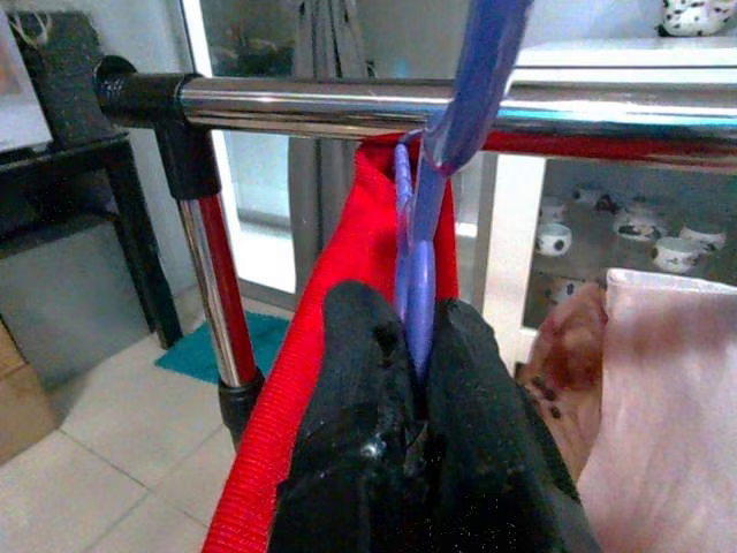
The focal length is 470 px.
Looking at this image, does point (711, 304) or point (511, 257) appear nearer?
point (711, 304)

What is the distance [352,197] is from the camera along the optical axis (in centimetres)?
16.5

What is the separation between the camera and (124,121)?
220 mm

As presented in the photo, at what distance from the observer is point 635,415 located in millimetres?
266

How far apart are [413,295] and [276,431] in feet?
0.150

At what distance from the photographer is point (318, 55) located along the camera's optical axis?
3.102ft

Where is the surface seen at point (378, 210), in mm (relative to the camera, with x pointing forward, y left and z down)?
(158, -3, -21)

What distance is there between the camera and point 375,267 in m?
0.144

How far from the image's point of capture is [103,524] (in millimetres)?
941

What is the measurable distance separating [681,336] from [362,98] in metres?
0.197

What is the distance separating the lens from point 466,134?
0.064 meters

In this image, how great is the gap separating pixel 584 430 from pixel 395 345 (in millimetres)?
301

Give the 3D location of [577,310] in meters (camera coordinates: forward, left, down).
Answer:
(0.323, -0.144, 0.027)

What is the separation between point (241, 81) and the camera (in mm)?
185

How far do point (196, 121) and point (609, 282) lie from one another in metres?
0.252

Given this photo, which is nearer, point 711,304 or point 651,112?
point 651,112

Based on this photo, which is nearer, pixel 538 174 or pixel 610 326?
pixel 610 326

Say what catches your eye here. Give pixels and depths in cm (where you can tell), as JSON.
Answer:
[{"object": "hanger", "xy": [445, 138]}, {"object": "rail", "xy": [344, 106], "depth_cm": 16.0}]
